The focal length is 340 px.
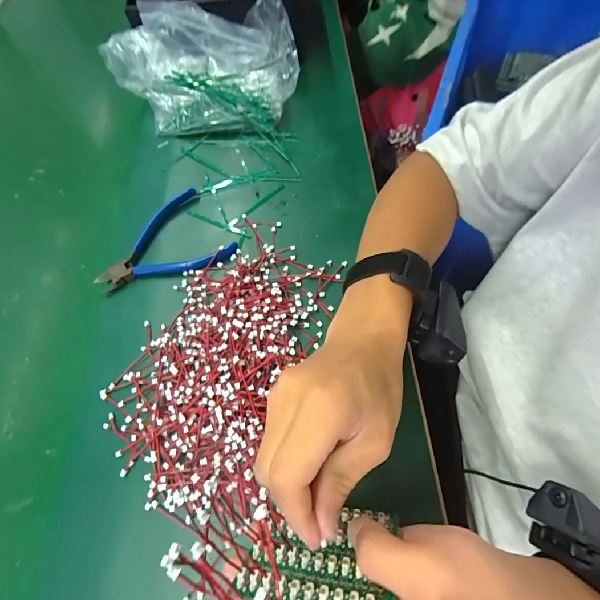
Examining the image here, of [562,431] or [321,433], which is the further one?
[562,431]

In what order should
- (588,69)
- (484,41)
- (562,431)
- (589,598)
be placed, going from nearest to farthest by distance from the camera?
(589,598) → (588,69) → (562,431) → (484,41)

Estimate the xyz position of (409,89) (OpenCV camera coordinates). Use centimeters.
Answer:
(34.4, -66.2, 105.6)

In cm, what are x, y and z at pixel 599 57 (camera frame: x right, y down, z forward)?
(19.4, -15.7, 21.7)

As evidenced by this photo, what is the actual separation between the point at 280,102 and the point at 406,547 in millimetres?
477

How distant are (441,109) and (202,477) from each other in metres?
0.56

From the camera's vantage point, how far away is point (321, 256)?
34.8cm

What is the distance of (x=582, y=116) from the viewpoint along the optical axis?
0.731 feet

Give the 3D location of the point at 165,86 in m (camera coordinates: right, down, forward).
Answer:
(-0.173, -0.274, 0.431)

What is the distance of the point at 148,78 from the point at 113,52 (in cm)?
6.1

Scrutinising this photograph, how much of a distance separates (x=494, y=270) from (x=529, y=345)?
79mm

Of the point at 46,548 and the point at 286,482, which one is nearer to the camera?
the point at 286,482

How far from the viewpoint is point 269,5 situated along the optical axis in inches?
17.31

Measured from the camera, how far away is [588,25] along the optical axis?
71.0 centimetres

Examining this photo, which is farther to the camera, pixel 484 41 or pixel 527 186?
pixel 484 41

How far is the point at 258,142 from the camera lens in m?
0.43

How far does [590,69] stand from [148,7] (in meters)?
0.45

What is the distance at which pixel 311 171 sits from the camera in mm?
399

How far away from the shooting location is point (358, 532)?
0.18m

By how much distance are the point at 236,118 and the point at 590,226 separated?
0.39 meters

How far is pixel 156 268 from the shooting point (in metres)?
0.35

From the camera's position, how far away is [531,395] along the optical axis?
1.050 feet

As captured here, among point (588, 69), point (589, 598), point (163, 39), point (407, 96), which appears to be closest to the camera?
point (589, 598)
